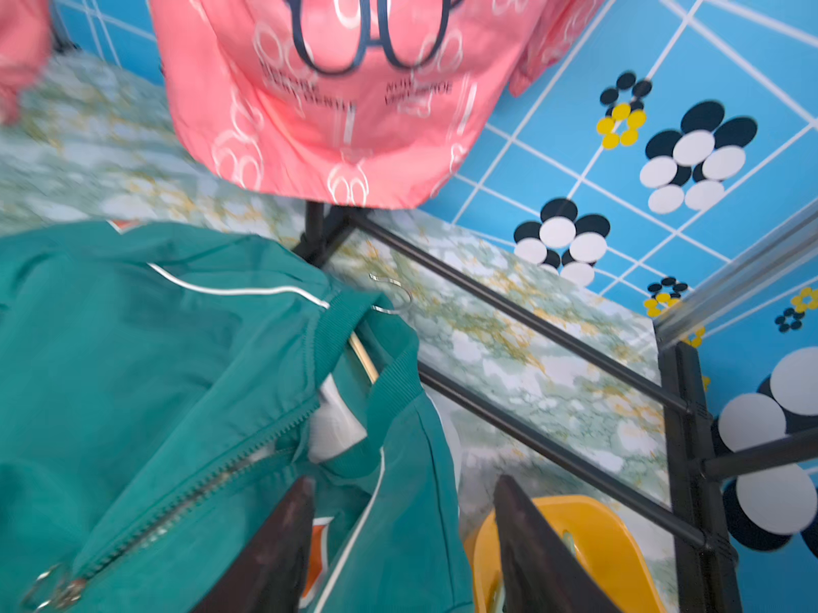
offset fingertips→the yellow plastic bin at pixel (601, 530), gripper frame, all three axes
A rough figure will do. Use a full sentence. Using the gripper's own axes, the move from the fingertips to the yellow plastic bin at pixel (601, 530) is 7 in right, 9 in down and 5 in forward.
